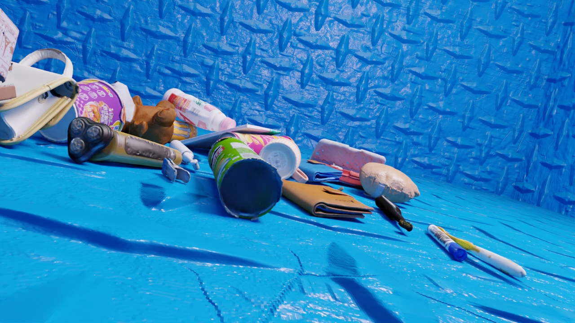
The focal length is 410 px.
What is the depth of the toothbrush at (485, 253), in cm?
57.2
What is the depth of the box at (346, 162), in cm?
106.1
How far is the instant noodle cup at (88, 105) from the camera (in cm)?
65.3
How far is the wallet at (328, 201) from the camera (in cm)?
63.5
